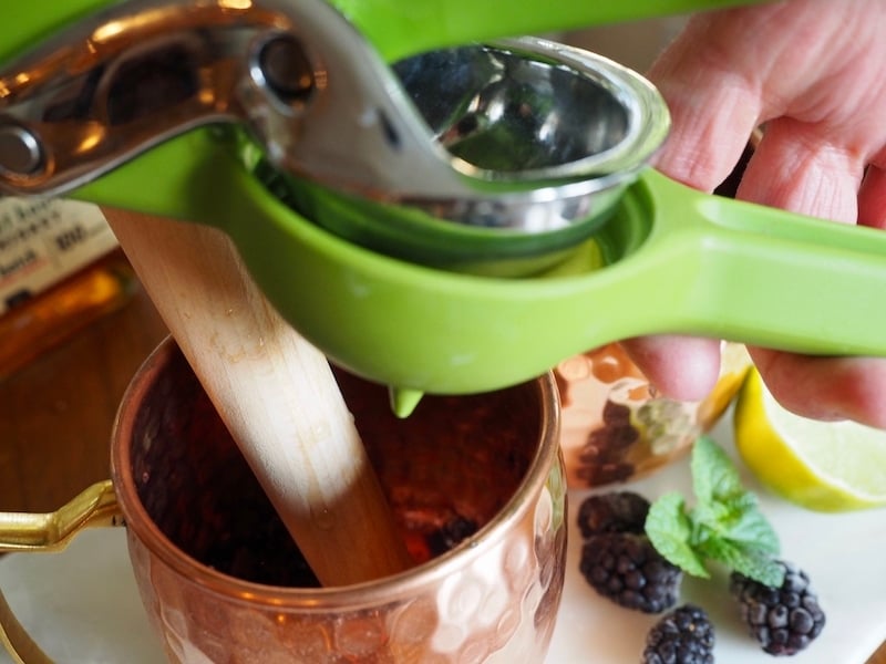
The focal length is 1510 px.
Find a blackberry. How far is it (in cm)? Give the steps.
Location: (630, 571)
Endpoints: (584, 546), (676, 597)
Span in the image = sqrt((676 - 584)^2 + (597 - 546)^2) = 105 px
True span ≈ 2.7 cm
Distance = focal length * true span / span in the image = 1510 * 2.7 / 105 = 38.8 cm
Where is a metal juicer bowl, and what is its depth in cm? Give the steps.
Location: (507, 157)
Endpoints: (335, 230), (657, 94)
Span in the image = sqrt((657 - 335)^2 + (230 - 94)^2) = 350 px
True span ≈ 6.2 cm
Distance = focal length * true span / span in the image = 1510 * 6.2 / 350 = 26.7 cm
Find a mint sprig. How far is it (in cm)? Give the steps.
Location: (715, 522)
Endpoints: (690, 464), (773, 585)
Span in the image = sqrt((773 - 690)^2 + (585 - 464)^2) = 147 px
True span ≈ 3.8 cm
Distance = focal length * true span / span in the image = 1510 * 3.8 / 147 = 39.0 cm
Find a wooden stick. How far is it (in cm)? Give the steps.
Location: (268, 395)
Endpoints: (132, 213), (384, 574)
Span in the image = sqrt((384 - 132)^2 + (574 - 213)^2) = 440 px
True span ≈ 8.8 cm
Distance = focal length * true span / span in the image = 1510 * 8.8 / 440 = 30.2 cm
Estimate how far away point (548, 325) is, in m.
0.252
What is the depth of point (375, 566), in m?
0.334
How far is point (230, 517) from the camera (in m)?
0.372
